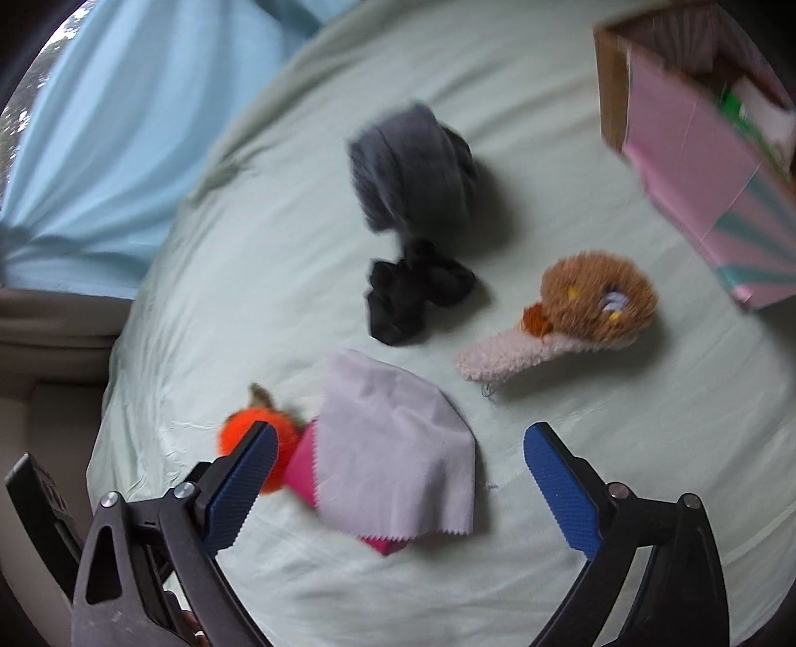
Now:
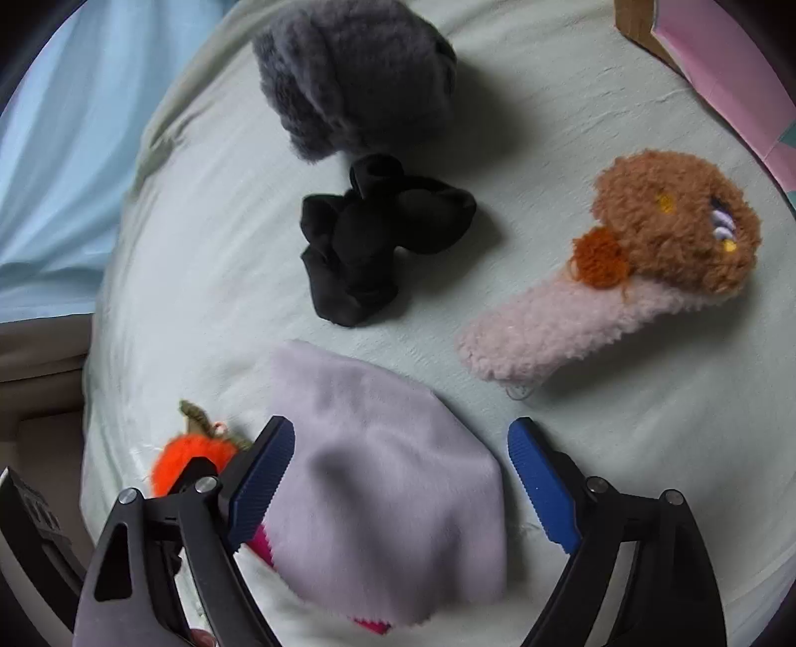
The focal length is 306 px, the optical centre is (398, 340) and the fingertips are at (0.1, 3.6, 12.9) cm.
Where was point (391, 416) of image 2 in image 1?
[411, 401]
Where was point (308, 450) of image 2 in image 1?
[353, 419]
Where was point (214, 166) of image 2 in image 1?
[287, 204]
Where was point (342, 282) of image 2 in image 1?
[390, 317]
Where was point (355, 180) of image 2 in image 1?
[406, 255]
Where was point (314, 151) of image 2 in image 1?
[379, 229]
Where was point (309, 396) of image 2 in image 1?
[357, 387]
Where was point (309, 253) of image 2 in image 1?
[372, 296]
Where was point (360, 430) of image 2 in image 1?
[390, 409]
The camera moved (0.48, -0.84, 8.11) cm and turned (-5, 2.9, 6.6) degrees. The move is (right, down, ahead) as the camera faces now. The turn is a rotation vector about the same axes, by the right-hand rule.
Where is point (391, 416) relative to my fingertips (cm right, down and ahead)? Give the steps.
Same point in image 1: (411, 401)
Lens distortion: small
With the camera's turn undone = (411, 401) rotated by (5, -2.9, -6.6) degrees = (401, 373)
Parallax in y = 373 - 416 = -43 px
Pixels from centre = 373 - 340 = 33 px
Depth = (focal length × move down - pixels from centre × move ahead) / parallax = (306 × (-0.84) - 33 × 8.11) / (-43) = (-257.04 - 267.63) / (-43) = -524.67 / (-43) = 12.2 cm
Right of the camera = (x - centre x) × depth / focal length = (391 - 398) × 12.2 / 306 = -0.3 cm
Down from the camera = (y - centre y) × depth / focal length = (416 - 340) × 12.2 / 306 = 3.0 cm
Offset = (right, down, depth) - fingertips = (-0.3, 3.0, 12.2) - (0.1, 3.6, 12.9) = (-0.4, -0.6, -0.7) cm
Between the fingers? yes
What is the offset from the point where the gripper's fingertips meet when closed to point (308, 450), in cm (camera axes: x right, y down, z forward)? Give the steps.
Same point in image 1: (353, 419)
Lens distortion: small
With the camera's turn undone = (353, 419) rotated by (5, -2.9, -6.6) degrees = (346, 397)
Parallax in y = 397 - 450 = -53 px
Pixels from centre = 397 - 340 = 57 px
Depth = (focal length × move down - pixels from centre × move ahead) / parallax = (306 × (-0.84) - 57 × 8.11) / (-53) = (-257.04 - 462.27) / (-53) = -719.31 / (-53) = 13.6 cm
Right of the camera ≈ -4.3 cm
Down from the camera ≈ 5.3 cm
Offset = (right, down, depth) - fingertips = (-4.3, 5.3, 13.6) - (0.1, 3.6, 12.9) = (-4.4, 1.7, 0.7) cm
Between the fingers? maybe
